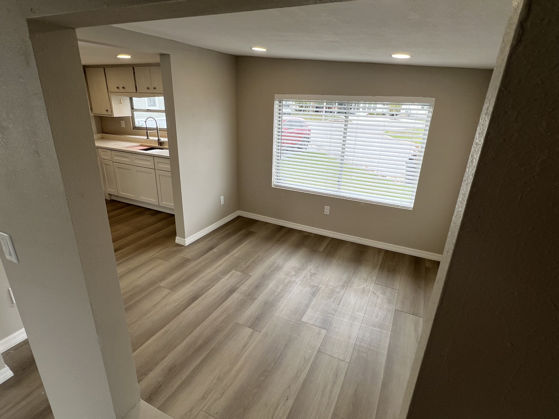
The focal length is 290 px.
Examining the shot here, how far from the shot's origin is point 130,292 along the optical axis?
107 inches

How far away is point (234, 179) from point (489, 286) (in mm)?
3937

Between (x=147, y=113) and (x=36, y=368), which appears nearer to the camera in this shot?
(x=36, y=368)

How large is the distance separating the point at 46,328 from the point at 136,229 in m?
2.93

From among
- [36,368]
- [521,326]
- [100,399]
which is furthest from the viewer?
[36,368]

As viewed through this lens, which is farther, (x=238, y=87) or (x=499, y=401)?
(x=238, y=87)

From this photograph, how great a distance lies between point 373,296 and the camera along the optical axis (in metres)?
2.80

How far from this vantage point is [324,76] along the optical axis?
3.36 meters

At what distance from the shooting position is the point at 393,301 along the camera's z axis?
2746 millimetres

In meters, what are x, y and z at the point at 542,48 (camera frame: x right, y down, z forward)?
(0.33, -0.20, 0.37)

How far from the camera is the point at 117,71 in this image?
4496 mm

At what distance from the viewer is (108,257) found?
1.10 m

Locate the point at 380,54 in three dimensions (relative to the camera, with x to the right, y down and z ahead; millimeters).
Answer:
(817, -1253, 2383)

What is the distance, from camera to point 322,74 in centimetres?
336

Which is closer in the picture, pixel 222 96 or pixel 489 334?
pixel 489 334

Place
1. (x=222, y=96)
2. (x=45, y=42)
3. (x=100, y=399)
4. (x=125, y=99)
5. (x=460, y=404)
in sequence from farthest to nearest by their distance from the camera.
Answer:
(x=125, y=99) → (x=222, y=96) → (x=100, y=399) → (x=45, y=42) → (x=460, y=404)

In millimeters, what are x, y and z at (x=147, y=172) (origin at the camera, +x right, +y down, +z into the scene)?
(-1952, -548, 4359)

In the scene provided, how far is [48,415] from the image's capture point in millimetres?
1700

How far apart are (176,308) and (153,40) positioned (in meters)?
2.37

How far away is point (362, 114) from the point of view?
10.9ft

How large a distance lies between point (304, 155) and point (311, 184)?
0.39 m

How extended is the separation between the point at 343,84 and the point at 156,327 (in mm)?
3044

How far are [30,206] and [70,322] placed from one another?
0.47 m
